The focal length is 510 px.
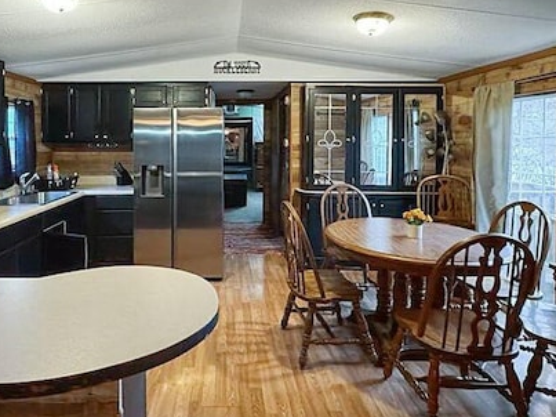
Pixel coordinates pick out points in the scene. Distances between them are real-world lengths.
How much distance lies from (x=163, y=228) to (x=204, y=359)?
6.56ft

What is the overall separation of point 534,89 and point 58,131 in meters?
4.48

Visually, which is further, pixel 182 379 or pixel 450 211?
pixel 450 211

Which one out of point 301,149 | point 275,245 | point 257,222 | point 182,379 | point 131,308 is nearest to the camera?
point 131,308

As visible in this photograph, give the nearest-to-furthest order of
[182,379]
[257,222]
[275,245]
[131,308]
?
[131,308] → [182,379] → [275,245] → [257,222]

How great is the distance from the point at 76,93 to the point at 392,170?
350 centimetres

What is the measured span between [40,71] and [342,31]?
9.84 feet

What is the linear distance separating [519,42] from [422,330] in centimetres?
233

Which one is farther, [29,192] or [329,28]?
[29,192]

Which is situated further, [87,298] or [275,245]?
[275,245]

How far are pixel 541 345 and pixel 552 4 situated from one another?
1.77 metres

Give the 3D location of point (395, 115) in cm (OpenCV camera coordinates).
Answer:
(123, -100, 549)

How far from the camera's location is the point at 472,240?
88.5 inches

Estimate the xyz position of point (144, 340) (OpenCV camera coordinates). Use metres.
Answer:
(-0.27, 0.26, 1.00)

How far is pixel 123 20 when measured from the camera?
3.47 metres

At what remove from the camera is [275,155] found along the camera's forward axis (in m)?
7.34

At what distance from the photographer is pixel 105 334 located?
3.36 ft

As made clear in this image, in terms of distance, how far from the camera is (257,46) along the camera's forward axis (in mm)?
4961

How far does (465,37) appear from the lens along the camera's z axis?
3743 mm

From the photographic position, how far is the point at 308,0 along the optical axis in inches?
127

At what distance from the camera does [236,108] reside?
11971 mm

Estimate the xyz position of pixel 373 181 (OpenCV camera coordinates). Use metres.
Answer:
(0.99, -0.30, 5.53)

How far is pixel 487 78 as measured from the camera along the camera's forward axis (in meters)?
4.66
